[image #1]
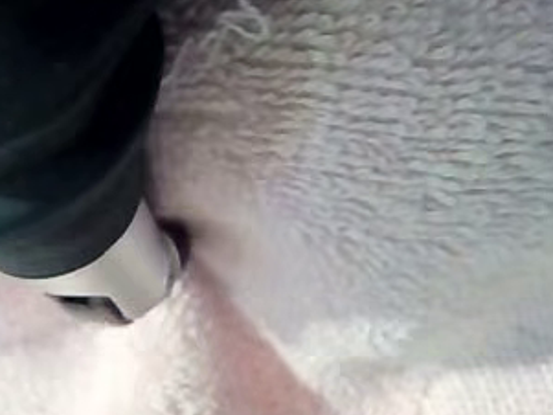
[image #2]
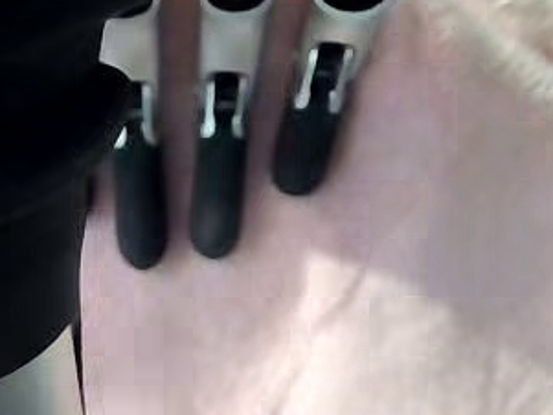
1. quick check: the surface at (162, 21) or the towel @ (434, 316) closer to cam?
the surface at (162, 21)
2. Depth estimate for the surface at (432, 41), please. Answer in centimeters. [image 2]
15.4 cm
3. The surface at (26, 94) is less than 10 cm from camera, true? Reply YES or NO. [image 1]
YES
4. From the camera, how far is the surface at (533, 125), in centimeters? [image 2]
15.8 cm
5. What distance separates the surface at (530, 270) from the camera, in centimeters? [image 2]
16.6 cm
